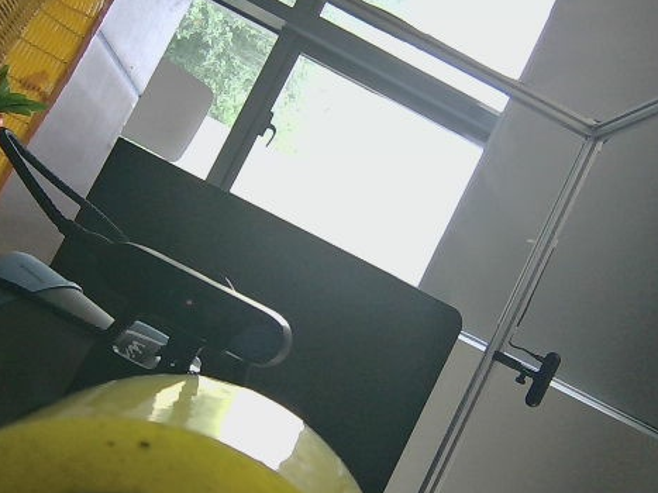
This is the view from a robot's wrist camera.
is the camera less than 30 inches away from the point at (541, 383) nope
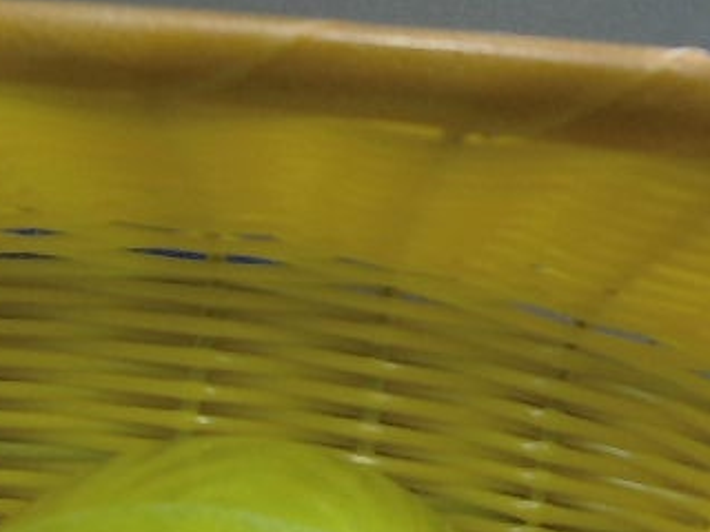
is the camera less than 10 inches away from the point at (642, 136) yep
